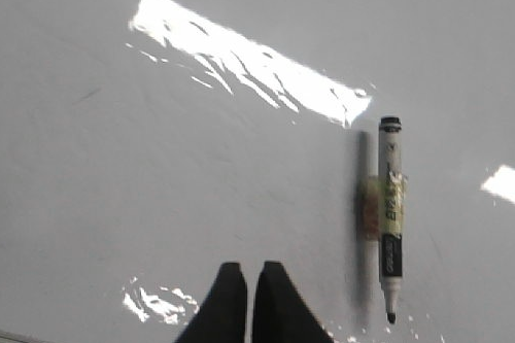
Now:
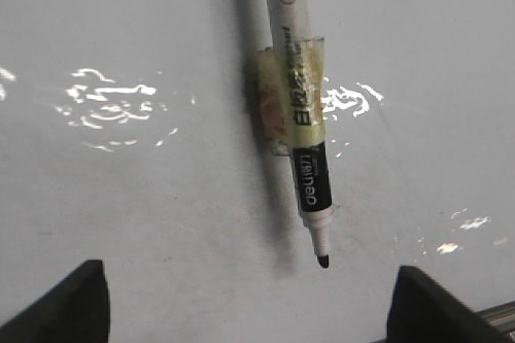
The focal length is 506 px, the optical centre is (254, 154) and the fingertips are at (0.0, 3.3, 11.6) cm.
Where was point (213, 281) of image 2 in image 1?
[316, 313]
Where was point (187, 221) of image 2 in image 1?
[309, 266]
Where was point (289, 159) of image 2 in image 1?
[377, 242]
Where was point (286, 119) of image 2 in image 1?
[380, 215]
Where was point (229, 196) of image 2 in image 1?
[335, 260]
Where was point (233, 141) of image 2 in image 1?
[343, 226]
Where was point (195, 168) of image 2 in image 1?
[320, 234]
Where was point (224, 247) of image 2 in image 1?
[326, 293]
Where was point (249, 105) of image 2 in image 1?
[356, 208]
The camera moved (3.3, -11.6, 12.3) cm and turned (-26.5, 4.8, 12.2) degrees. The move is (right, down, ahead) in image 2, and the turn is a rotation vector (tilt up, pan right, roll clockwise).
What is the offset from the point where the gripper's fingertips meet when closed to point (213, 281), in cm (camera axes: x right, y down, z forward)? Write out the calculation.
Same point in image 1: (316, 313)
Lens distortion: small
Without the rotation = (316, 313) rotated by (26.5, -4.8, -12.2) degrees = (278, 63)
Parallax in y = 63 - 281 = -218 px
Pixels from centre = 63 - 154 = -91 px
Depth = (focal length * move down - pixels from centre * move ahead) / parallax = (506 * (-11.6) - (-91) * 12.3) / (-218) = (-5869.6 - (-1119.3)) / (-218) = -4750.3 / (-218) = 21.8 cm
Right of the camera = (x - centre x) * depth / focal length = (213 - 254) * 21.8 / 506 = -1.8 cm
Down from the camera = (y - centre y) * depth / focal length = (281 - 154) * 21.8 / 506 = 5.5 cm
From the fingertips = (right, down, depth) - fingertips = (-1.8, 5.5, 21.8) - (0.0, 3.3, 11.6) = (-1.8, 2.2, 10.2) cm
Between the fingers? no
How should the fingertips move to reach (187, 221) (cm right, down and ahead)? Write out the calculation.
Same point in image 1: (309, 266)
Lens distortion: small
Without the rotation = (309, 266) rotated by (26.5, -4.8, -12.2) degrees = (263, 20)
Parallax in y = 20 - 221 = -201 px
Pixels from centre = 20 - 154 = -134 px
Depth = (focal length * move down - pixels from centre * move ahead) / parallax = (506 * (-11.6) - (-134) * 12.3) / (-201) = (-5869.6 - (-1648.2)) / (-201) = -4221.4 / (-201) = 21.0 cm
Right of the camera = (x - centre x) * depth / focal length = (187 - 254) * 21.0 / 506 = -2.8 cm
Down from the camera = (y - centre y) * depth / focal length = (221 - 154) * 21.0 / 506 = 2.8 cm
From the fingertips = (right, down, depth) - fingertips = (-2.8, 2.8, 21.0) - (0.0, 3.3, 11.6) = (-2.8, -0.5, 9.4) cm
Between the fingers? no
